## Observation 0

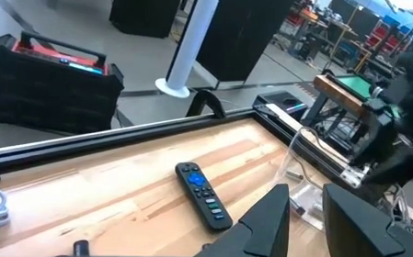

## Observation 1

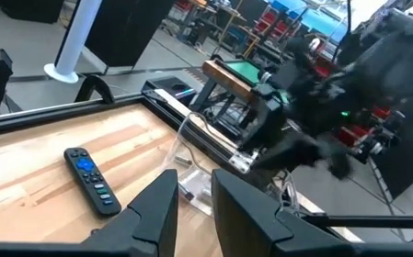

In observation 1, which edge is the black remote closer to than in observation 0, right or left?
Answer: left
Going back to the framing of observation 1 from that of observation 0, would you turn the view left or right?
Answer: right
